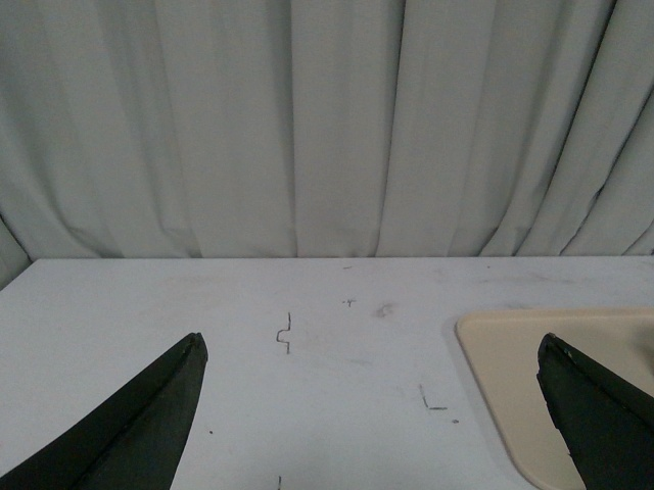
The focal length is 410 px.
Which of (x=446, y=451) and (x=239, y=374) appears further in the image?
(x=239, y=374)

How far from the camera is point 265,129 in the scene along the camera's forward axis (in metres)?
0.487

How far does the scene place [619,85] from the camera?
18.34 inches

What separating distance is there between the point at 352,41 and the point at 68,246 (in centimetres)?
49.2

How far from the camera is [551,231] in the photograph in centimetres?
60.0

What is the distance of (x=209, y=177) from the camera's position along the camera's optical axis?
51.6 centimetres

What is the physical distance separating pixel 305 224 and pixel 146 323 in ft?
0.784

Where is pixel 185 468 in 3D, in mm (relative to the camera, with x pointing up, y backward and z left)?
(-179, -333, 116)

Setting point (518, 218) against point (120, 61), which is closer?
point (120, 61)

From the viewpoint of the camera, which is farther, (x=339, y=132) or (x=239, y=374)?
(x=339, y=132)

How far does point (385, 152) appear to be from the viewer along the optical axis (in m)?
0.507

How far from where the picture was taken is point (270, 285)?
1.845ft

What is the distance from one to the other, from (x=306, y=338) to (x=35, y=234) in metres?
0.429

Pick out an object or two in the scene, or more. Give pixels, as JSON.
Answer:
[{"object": "plate", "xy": [512, 358]}]

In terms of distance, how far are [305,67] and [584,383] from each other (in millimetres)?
429

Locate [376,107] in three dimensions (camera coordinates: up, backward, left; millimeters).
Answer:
(166, -471, -58)

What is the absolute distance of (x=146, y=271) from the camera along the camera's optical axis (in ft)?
1.944

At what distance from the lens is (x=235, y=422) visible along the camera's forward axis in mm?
373
